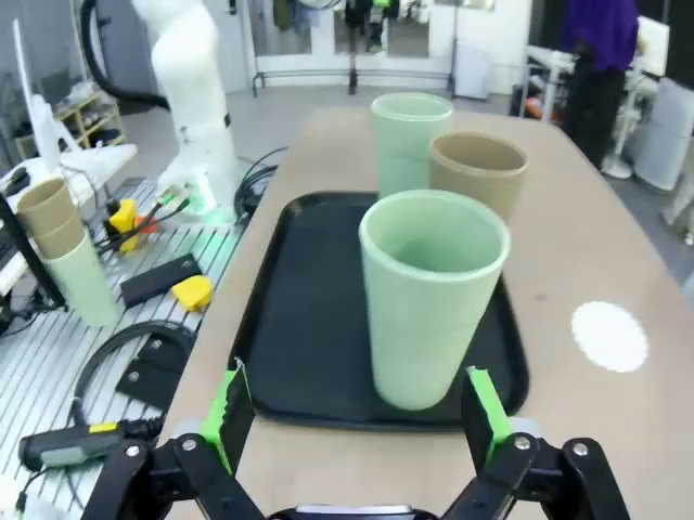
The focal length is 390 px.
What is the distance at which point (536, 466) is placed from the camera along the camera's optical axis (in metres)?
0.084

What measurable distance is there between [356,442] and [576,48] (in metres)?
2.343

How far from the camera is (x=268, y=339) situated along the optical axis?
361 mm

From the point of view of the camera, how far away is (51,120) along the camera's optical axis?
69.9 cm

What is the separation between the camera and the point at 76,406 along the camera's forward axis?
0.434 metres

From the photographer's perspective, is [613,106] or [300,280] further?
[613,106]

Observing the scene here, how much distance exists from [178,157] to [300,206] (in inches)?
15.09

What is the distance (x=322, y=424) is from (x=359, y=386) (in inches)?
1.90

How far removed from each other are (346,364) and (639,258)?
42.7 centimetres

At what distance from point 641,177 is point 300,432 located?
3152 mm

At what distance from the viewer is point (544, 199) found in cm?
55.1

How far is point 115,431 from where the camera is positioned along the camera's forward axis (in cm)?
38.0

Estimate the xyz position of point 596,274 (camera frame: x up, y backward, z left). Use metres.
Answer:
(-0.004, -0.422, -0.300)

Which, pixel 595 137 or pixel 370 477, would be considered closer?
pixel 370 477

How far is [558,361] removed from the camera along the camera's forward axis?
33.4 cm

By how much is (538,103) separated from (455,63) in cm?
109.8

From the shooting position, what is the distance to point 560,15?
2.942 m

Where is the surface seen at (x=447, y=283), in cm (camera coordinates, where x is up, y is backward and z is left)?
(-0.6, -19.1, -4.6)

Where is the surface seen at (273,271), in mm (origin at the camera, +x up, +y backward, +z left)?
(0, -430, 88)

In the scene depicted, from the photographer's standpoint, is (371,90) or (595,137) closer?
(595,137)

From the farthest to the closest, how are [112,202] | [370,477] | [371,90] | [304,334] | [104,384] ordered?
1. [371,90]
2. [112,202]
3. [104,384]
4. [304,334]
5. [370,477]

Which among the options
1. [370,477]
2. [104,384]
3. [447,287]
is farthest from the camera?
[104,384]

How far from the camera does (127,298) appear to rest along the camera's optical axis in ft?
1.931
